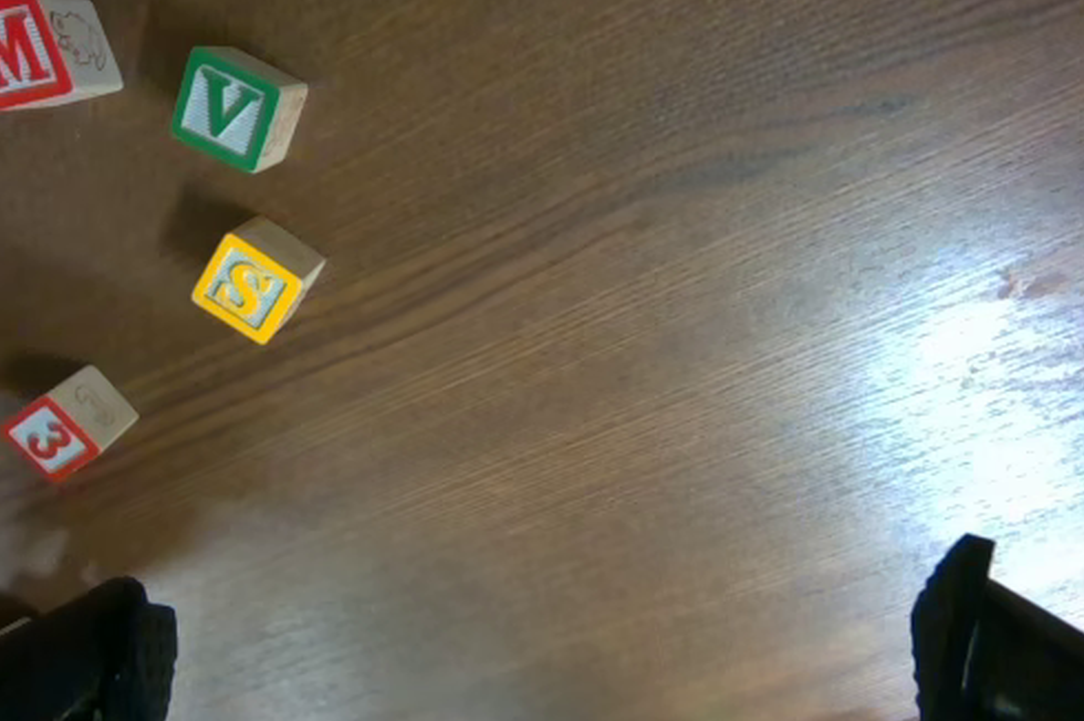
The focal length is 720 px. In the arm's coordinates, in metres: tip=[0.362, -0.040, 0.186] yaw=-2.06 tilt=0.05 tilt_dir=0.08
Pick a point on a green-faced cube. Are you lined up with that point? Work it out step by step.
Green-faced cube: at (240, 98)
Where the gripper would land: (523, 261)
Offset right in the image ≈ -0.091 m
Offset up in the image ≈ 0.059 m
Image right, in the arm's axes = (cos(yaw), sin(yaw)) = (cos(-2.06), sin(-2.06)) = (-0.470, -0.883)
Image up, in the arm's axes = (-sin(yaw), cos(yaw)) = (0.883, -0.470)
Move = offset right × image right + offset up × image up = -0.091 × (-0.470, -0.883) + 0.059 × (0.883, -0.470) = (0.095, 0.053) m
Target = tip + move = (0.362, -0.040) + (0.095, 0.053) = (0.457, 0.013) m
Distance to move = √(0.095² + 0.053²) = 0.109 m
Lined up (within 0.02 m)? 0.109 ≥ 0.02, so no
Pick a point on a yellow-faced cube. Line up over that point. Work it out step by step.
Yellow-faced cube: at (264, 266)
Where the gripper would land: (523, 261)
Offset right in the image ≈ -0.090 m
Offset up in the image ≈ 0.004 m
Image right, in the arm's axes = (cos(yaw), sin(yaw)) = (cos(-2.06), sin(-2.06)) = (-0.470, -0.883)
Image up, in the arm's axes = (-sin(yaw), cos(yaw)) = (0.883, -0.470)
Move = offset right × image right + offset up × image up = -0.090 × (-0.470, -0.883) + 0.004 × (0.883, -0.470) = (0.046, 0.078) m
Target = tip + move = (0.362, -0.040) + (0.046, 0.078) = (0.408, 0.038) m
Distance to move = √(0.046² + 0.078²) = 0.091 m
Lined up before the move (within 0.02 m)? 0.091 ≥ 0.02, so no
